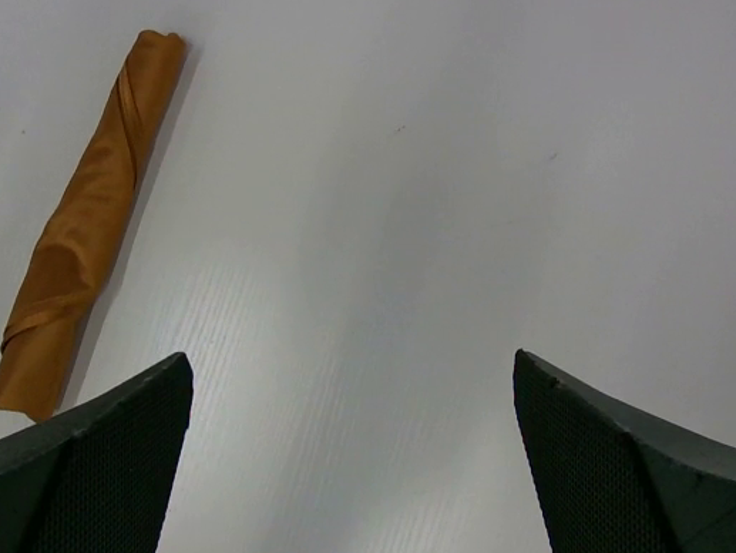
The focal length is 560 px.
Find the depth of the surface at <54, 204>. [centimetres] 40.6 centimetres
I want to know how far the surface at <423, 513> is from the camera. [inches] 14.1 inches
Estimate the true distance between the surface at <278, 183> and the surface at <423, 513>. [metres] 0.242 metres
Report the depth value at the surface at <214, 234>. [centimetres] 39.1 centimetres
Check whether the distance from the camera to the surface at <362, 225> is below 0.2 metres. no
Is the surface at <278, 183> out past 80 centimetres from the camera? no
